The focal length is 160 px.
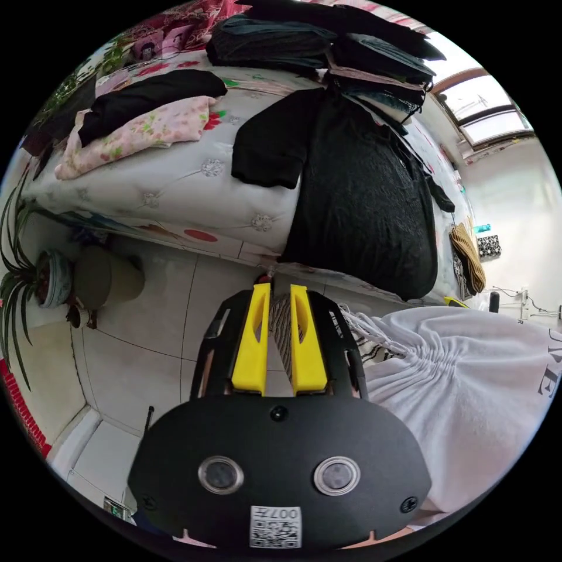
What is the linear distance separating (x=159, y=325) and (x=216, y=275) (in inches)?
17.61

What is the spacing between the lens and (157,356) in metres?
0.74

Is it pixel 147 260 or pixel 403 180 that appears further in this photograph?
pixel 147 260

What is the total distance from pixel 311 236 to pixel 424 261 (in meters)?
0.35

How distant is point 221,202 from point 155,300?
86.8 cm

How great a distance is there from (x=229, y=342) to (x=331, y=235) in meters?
0.24

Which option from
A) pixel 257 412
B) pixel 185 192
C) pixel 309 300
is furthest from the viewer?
pixel 185 192

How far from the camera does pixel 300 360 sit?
0.07m

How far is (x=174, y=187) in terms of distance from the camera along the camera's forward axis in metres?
0.18

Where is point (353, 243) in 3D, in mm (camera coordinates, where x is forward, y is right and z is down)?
(268, 124, -74)

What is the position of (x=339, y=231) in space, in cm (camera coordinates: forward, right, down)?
(25.5, 9.5, -8.9)

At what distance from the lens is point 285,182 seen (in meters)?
0.20

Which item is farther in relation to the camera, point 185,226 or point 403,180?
point 403,180

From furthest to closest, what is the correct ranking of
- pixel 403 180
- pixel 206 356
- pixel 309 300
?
pixel 403 180 → pixel 309 300 → pixel 206 356

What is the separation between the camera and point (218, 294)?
0.88 meters

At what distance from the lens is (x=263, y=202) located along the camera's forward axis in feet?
0.71

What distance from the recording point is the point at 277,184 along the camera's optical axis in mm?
208

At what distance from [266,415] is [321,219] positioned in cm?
25.3

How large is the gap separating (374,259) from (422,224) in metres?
0.25

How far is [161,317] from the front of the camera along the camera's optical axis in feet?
2.53

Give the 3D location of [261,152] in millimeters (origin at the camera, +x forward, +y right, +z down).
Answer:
(207, -32, -208)

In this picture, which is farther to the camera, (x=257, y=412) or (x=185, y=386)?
(x=185, y=386)

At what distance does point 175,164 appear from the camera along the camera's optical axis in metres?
0.17
